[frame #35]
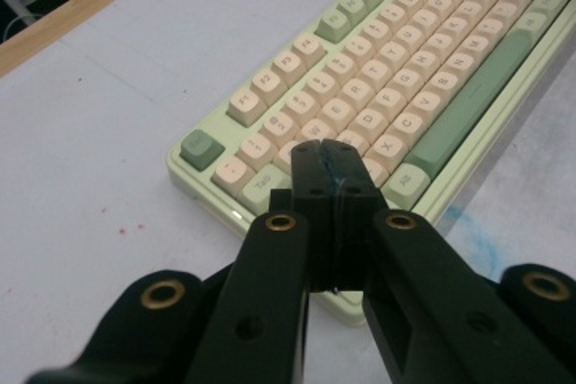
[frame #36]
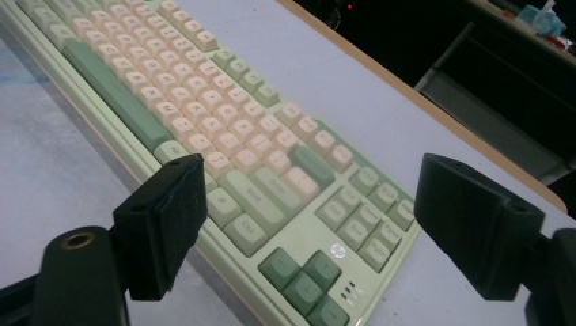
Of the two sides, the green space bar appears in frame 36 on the left.
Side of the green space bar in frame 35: right.
